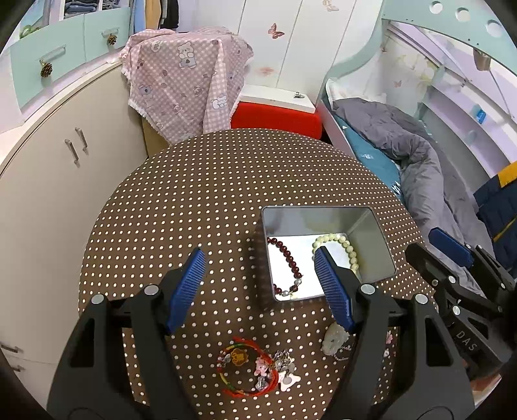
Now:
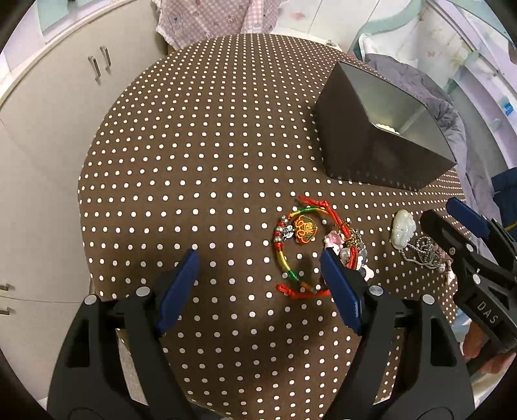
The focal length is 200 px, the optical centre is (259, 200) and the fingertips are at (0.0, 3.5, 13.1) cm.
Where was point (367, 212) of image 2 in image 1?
[298, 332]
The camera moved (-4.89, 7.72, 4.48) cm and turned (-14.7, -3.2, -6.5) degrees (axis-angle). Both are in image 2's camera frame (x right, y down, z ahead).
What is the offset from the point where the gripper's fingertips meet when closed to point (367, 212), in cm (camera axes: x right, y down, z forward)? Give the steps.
In image 1: (298, 332)
Lens distortion: too large to triangulate
Depth by eye: about 13.6 cm
Right of the camera: about 8.3 cm
Down from the camera: about 0.9 cm
Offset = (right, down, depth) - fingertips = (8.3, 0.9, 13.6) - (0.0, 3.5, 13.1) = (8.3, -2.6, 0.5) cm
Between the fingers? no
